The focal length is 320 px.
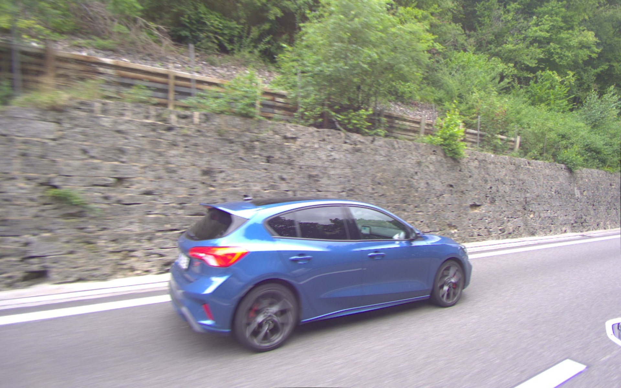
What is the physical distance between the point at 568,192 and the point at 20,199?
1936 cm

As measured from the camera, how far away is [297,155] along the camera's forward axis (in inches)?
299

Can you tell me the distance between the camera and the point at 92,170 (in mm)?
5471

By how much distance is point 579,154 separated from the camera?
16.9m

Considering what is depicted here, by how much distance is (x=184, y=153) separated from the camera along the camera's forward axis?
6.32 m

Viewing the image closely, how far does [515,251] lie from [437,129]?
15.4 ft

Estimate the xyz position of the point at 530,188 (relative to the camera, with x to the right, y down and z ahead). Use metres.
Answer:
(8.88, -0.32, 13.00)

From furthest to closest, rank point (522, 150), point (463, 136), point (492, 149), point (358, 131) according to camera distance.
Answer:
point (522, 150)
point (492, 149)
point (463, 136)
point (358, 131)

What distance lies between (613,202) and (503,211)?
37.5 ft

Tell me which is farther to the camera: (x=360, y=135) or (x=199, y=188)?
(x=360, y=135)

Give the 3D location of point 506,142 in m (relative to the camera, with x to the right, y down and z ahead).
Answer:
(8.03, -2.14, 13.21)

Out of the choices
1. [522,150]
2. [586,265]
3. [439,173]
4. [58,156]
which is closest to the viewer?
[58,156]

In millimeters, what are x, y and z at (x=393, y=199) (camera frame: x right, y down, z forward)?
(2248, 74, 8896)

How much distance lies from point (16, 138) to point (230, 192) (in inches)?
136

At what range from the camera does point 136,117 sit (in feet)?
19.7

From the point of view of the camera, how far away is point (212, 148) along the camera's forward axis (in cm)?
656

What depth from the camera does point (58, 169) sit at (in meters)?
5.21

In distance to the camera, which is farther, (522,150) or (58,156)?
(522,150)

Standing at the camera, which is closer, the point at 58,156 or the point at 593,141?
the point at 58,156

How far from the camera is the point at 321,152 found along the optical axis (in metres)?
7.96

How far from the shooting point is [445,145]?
10509 mm

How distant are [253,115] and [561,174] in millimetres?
15074

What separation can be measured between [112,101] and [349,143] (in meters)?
5.37
